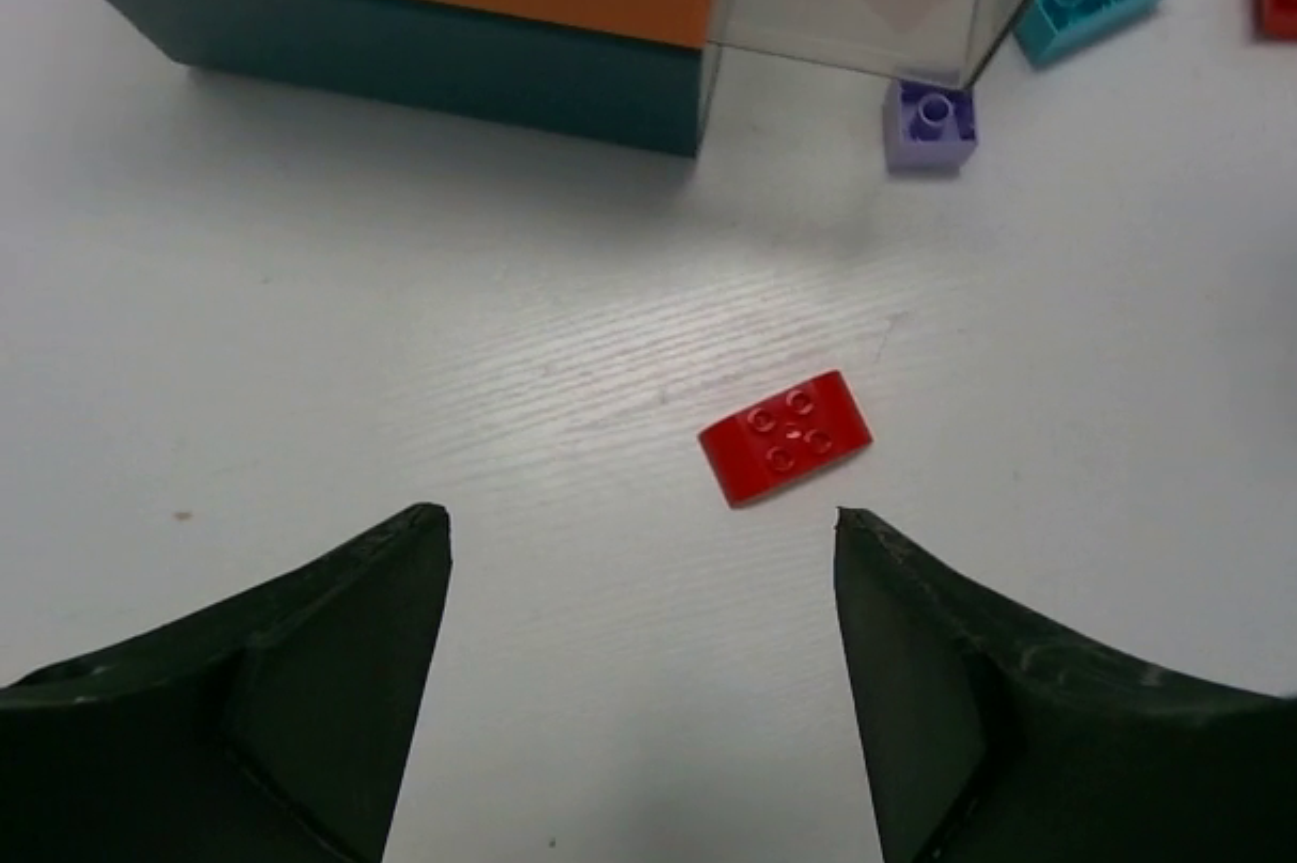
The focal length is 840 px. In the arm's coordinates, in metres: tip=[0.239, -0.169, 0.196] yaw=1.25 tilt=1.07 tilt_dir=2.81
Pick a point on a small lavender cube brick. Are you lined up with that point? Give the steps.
Small lavender cube brick: at (928, 122)
Spot straight below the gripper: (646, 561)
Error right in the picture ≈ 0.111 m
Error up in the picture ≈ 0.172 m
Picture right, in the arm's axes = (cos(yaw), sin(yaw)) = (cos(1.25), sin(1.25)) = (0.315, 0.949)
Picture up, in the arm's axes = (-sin(yaw), cos(yaw)) = (-0.949, 0.315)
Move = error right × picture right + error up × picture up = 0.111 × (0.315, 0.949) + 0.172 × (-0.949, 0.315) = (-0.128, 0.160) m
Target = tip + move = (0.239, -0.169) + (-0.128, 0.160) = (0.111, -0.009) m
Distance to move = √((-0.128)² + 0.160²) = 0.205 m
Lined up (within 0.02 m)? 0.205 ≥ 0.02, so no
